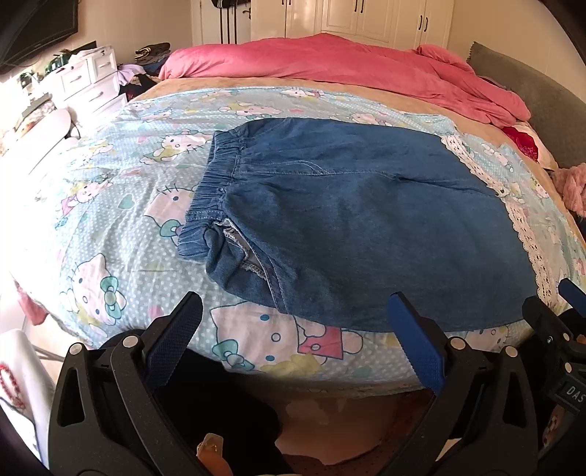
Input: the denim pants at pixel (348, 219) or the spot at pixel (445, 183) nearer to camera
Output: The denim pants at pixel (348, 219).
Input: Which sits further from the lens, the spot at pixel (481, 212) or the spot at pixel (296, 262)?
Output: The spot at pixel (481, 212).
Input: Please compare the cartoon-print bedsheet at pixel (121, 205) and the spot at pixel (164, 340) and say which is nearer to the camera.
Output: The spot at pixel (164, 340).
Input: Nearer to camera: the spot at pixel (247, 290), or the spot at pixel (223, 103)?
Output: The spot at pixel (247, 290).
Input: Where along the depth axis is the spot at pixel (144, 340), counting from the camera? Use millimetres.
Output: 64 mm.
